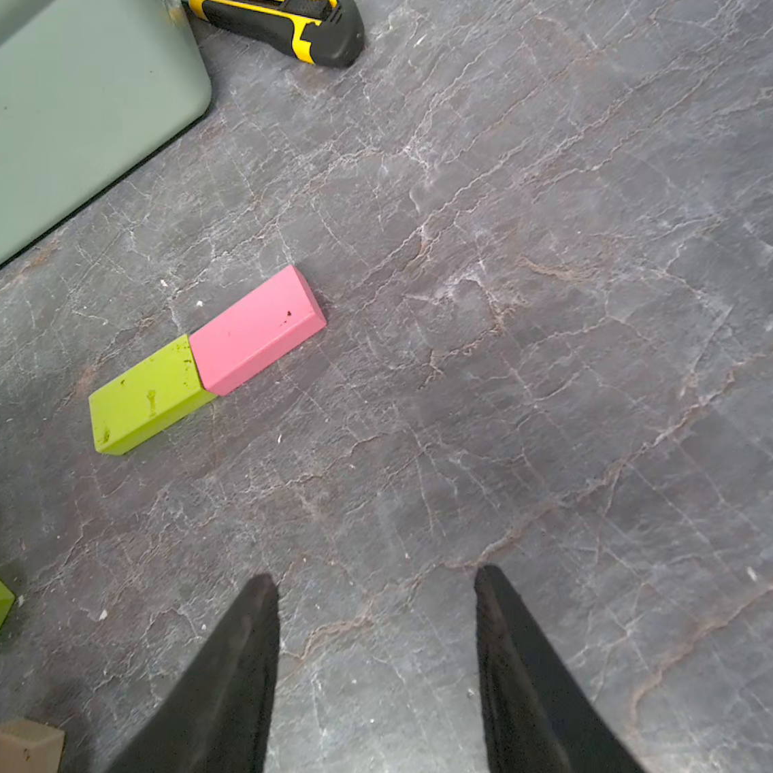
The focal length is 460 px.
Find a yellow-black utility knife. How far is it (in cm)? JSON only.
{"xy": [295, 14], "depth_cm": 25.5}
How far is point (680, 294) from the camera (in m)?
0.168
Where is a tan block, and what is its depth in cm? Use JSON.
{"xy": [23, 746], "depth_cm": 18.4}
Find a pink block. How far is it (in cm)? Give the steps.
Position in the image: (272, 320)
Edge pixels: (199, 371), (311, 293)
Size in pixels = √((311 - 199)² + (371 - 293)²) = 136 px
True size ≈ 6.1 cm
Depth = focal length × true size / size in pixels = 460 × 6.1 / 136 = 20.6 cm
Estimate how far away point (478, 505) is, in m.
0.169
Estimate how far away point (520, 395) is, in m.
0.176
